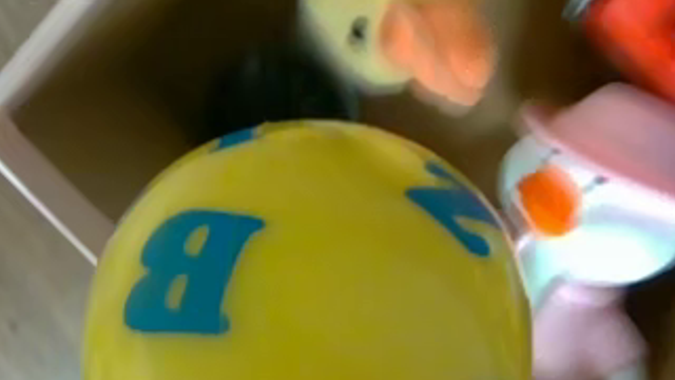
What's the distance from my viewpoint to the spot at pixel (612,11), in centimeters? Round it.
Roughly 18 cm.
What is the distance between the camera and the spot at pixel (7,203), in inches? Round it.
Its depth is about 11 in.
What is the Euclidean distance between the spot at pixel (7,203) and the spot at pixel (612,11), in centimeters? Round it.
I get 23 cm.
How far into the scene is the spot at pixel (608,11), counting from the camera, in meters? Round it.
I'd say 0.18 m.
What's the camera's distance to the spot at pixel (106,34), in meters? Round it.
Its depth is about 0.17 m.
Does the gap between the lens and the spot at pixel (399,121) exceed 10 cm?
yep
